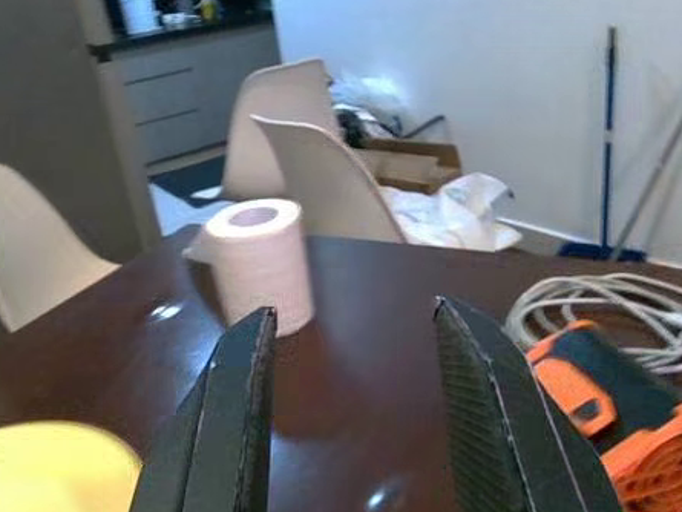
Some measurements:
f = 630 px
What's the straight distance from pixel [184, 475] over to the paper roll at pixel [258, 265] in centimetres?
43.9 cm
Is the paper roll at pixel [258, 265] further away from the camera than pixel [569, 436]?
yes
depth from camera for pixel [166, 498]
Give it in centimetres.
6.9 cm
Figure out whether pixel [222, 471] or pixel [305, 503] is nearer the camera.
pixel [222, 471]
Tell me if pixel [184, 475] is nearer to the camera than 16 cm.
yes
I want to know how far pixel [166, 498] is from pixel [451, 351]. Give it in centimetres.
4.8 cm
Pixel [221, 370] is how far from the camera in centimetres?
8.7 cm
